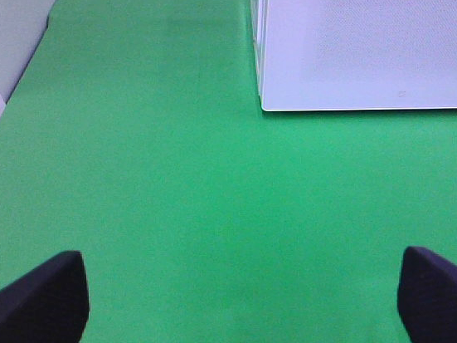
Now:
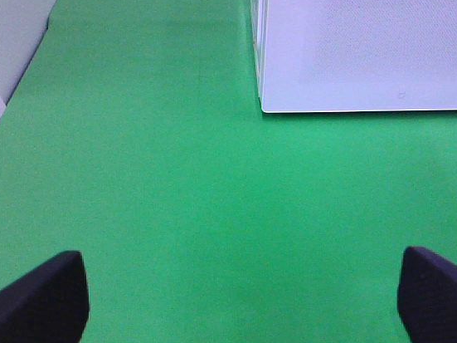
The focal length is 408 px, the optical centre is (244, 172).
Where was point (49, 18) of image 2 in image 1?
[49, 17]
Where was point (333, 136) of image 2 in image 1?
[333, 135]
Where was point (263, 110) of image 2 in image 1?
[263, 108]
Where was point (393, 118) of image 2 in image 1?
[394, 116]
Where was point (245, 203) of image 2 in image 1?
[246, 201]
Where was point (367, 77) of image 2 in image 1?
[368, 76]
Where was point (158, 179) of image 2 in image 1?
[159, 178]
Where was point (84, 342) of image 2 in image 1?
[85, 341]
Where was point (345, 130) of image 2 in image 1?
[345, 129]
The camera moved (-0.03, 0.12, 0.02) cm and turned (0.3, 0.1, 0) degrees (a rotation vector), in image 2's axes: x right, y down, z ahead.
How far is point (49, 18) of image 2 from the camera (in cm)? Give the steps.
In image 1: (49, 17)
Lens distortion: small
Corrected for the turn = (49, 17) rotated by (-0.3, -0.1, 0) degrees = (49, 19)
Shift in y = 19 - 18 = 1 px, too small to triangulate
Depth ~ 76.3 cm
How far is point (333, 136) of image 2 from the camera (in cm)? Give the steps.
In image 1: (333, 135)
Lens distortion: small
Corrected for the turn = (333, 135) rotated by (-0.3, -0.1, 0) degrees = (332, 137)
Shift in x = 332 - 333 = -1 px, too small to triangulate
Depth ~ 53.1 cm
